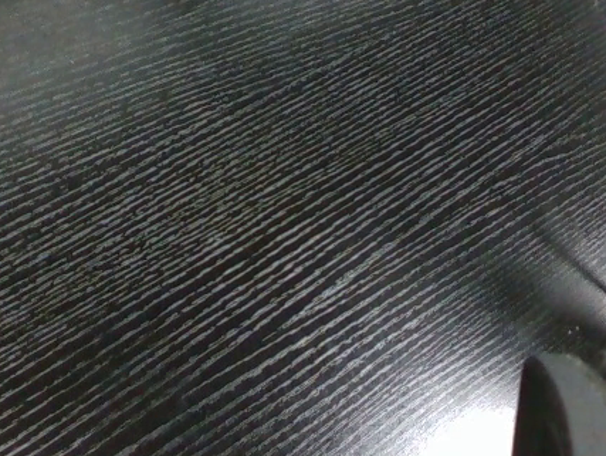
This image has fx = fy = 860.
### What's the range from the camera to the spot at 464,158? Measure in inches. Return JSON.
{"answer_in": 18.6}

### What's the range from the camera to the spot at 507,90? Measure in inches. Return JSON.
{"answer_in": 19.9}

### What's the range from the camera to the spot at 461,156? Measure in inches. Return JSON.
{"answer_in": 18.6}

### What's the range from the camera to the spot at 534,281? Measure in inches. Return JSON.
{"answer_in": 18.6}

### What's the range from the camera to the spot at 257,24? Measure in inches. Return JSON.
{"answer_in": 16.9}

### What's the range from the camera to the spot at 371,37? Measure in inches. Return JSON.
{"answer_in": 18.3}

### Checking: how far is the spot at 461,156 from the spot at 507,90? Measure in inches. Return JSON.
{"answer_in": 2.4}

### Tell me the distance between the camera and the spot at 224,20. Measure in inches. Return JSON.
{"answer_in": 16.5}

